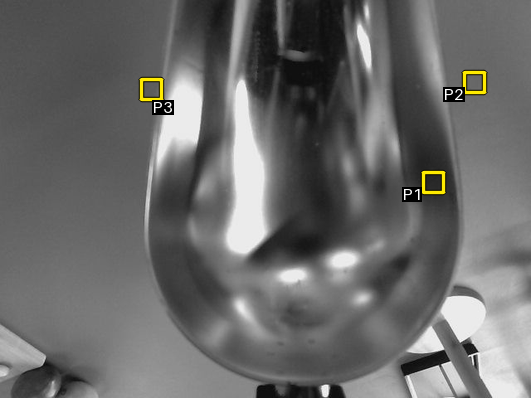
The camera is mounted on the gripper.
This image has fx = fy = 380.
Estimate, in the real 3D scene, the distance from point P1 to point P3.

About 24.6 cm

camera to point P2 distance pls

About 37.1 cm

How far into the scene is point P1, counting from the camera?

About 21.3 cm

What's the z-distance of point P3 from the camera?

About 33.6 cm

